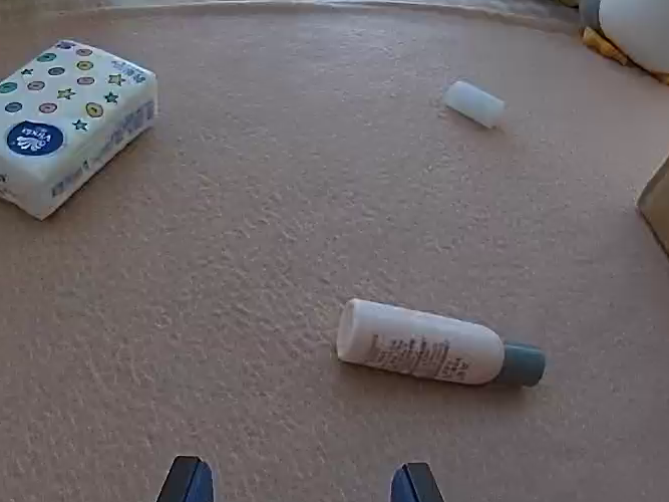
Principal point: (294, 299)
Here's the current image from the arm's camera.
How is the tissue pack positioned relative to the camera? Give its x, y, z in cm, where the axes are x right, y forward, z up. [-9.0, 20.4, 6.8]
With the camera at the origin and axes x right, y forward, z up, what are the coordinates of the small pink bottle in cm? [4.5, 19.9, -1.1]
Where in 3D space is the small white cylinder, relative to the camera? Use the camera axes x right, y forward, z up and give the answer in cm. [9.1, 30.2, 11.0]
